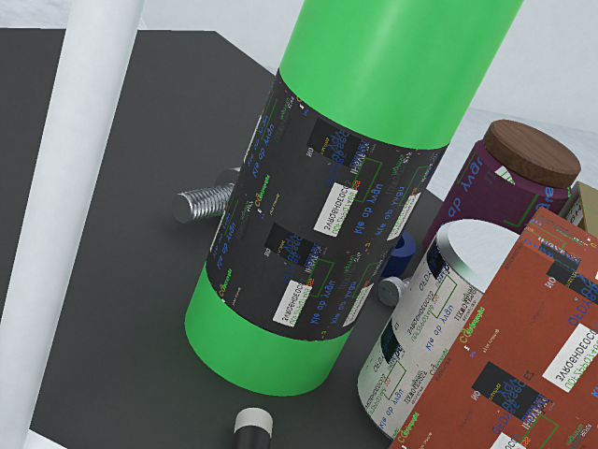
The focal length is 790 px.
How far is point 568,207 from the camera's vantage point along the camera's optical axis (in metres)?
0.556

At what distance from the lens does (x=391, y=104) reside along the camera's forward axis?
327mm

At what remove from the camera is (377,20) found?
12.32 inches

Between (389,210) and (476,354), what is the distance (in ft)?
0.341

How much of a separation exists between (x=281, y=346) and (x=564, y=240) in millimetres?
172

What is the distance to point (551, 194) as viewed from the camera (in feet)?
1.747

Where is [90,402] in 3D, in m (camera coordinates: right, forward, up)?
(-0.097, 0.366, -0.083)

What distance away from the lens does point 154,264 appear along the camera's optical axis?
470 mm

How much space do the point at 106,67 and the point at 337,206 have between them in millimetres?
151

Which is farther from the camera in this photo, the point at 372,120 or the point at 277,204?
the point at 277,204

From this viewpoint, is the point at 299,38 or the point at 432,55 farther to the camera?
the point at 299,38

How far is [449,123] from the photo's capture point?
1.135ft

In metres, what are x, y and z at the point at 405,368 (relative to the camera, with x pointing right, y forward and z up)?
(0.054, 0.399, -0.072)

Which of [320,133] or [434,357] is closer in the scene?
[320,133]

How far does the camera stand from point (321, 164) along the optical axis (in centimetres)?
34.5

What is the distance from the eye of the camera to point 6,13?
1568 mm

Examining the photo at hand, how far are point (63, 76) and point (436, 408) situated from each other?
0.562 ft
